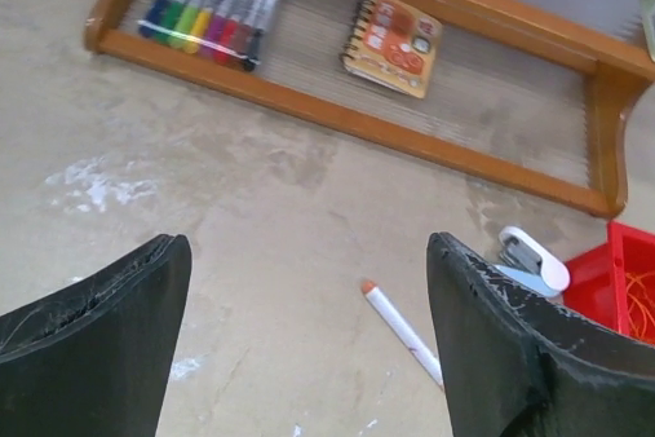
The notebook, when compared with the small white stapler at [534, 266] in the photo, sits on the left.
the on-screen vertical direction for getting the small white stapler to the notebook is up
